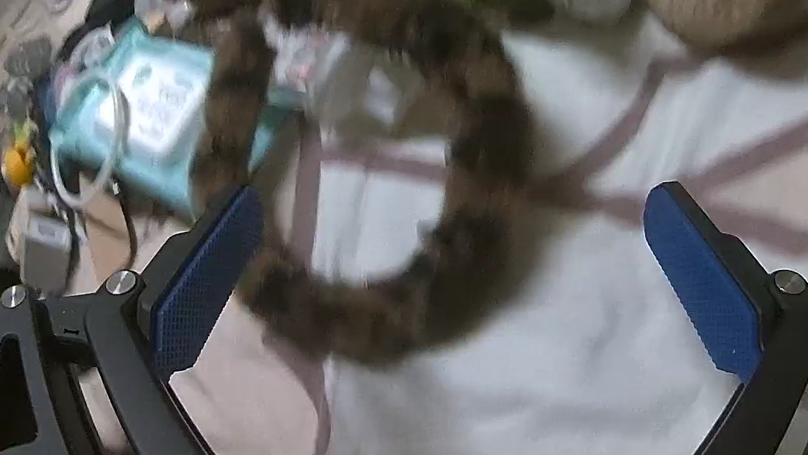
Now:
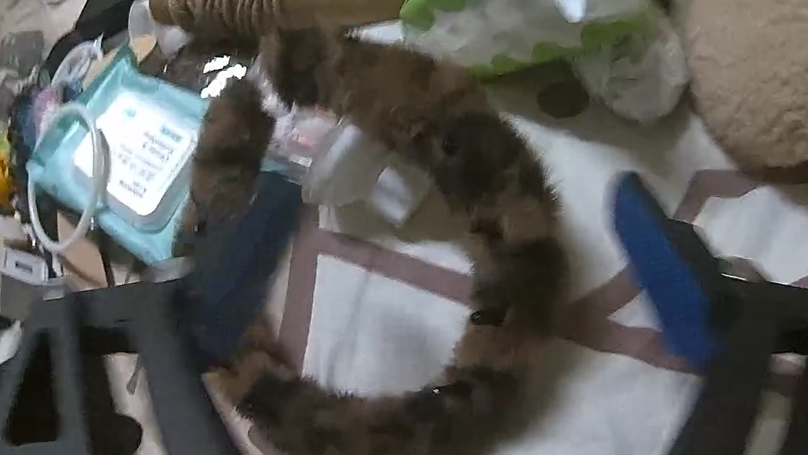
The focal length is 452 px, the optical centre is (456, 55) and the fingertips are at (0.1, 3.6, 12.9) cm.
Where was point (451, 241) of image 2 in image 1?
[436, 133]
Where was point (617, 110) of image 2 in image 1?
[577, 13]
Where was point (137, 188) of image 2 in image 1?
[155, 131]
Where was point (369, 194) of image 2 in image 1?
[362, 99]
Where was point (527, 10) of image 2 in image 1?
out of view
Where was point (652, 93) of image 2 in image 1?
out of view
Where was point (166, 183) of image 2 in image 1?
[181, 122]
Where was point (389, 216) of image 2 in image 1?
[380, 117]
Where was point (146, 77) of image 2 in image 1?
[158, 39]
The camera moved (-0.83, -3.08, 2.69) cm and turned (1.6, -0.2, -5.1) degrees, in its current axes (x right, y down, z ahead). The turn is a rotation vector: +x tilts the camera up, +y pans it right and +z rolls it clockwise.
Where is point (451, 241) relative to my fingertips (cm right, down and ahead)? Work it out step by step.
Same point in image 1: (436, 133)
Lens distortion: too large to triangulate
Estimated depth ≈ 15.8 cm
Right of the camera ≈ -0.2 cm
Down from the camera ≈ 6.9 cm
From the fingertips = (right, down, depth) − fingertips = (-0.2, 6.9, 15.8) − (0.1, 3.6, 12.9) = (-0.3, 3.3, 2.9) cm
Between the fingers? no
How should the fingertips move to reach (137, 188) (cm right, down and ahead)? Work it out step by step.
Same point in image 1: (155, 131)
Lens distortion: too large to triangulate
Estimated depth ≈ 16.3 cm
Right of the camera ≈ -14.6 cm
Down from the camera ≈ 6.1 cm
From the fingertips = (right, down, depth) − fingertips = (-14.6, 6.1, 16.3) − (0.1, 3.6, 12.9) = (-14.7, 2.5, 3.4) cm
Between the fingers? no
